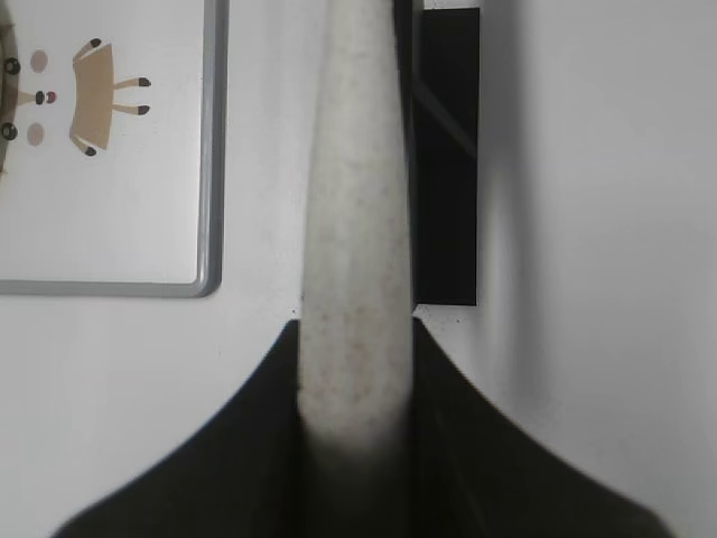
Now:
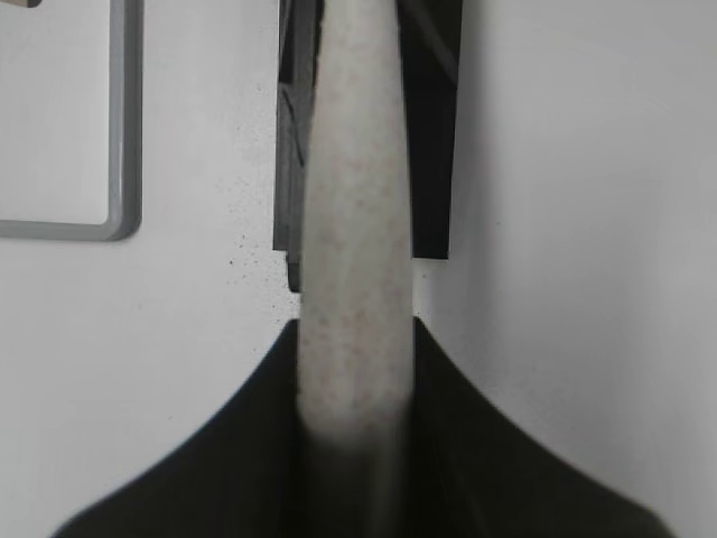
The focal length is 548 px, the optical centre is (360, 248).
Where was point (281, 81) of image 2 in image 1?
hidden
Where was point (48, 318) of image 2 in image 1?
[145, 364]
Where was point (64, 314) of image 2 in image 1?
[158, 359]
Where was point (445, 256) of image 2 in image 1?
[474, 302]
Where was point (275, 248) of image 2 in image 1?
hidden
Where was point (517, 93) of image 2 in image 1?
[529, 164]
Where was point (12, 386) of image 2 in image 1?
[113, 422]
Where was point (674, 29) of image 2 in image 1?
[661, 106]
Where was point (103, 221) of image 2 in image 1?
[193, 280]
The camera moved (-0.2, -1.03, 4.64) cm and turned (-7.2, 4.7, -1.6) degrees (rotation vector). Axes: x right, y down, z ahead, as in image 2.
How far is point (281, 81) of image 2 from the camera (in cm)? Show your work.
In image 1: hidden, so can't triangulate
Depth by eye ≈ 23.9 cm
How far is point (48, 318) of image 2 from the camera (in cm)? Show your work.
In image 1: (145, 364)
Lens distortion: small
With the camera's turn undone = (145, 364) rotated by (7.2, -4.7, 1.6) degrees = (93, 290)
Shift in x = 93 - 48 = 45 px
Pixels from centre = 93 - 360 = -267 px
Depth = (focal length · move right - pixels from centre · move ahead) / shift = (548 · (-0.2) - (-267) · 4.64) / 45 = (-109.6 - (-1238.88)) / 45 = 1129.28 / 45 = 25.1 cm
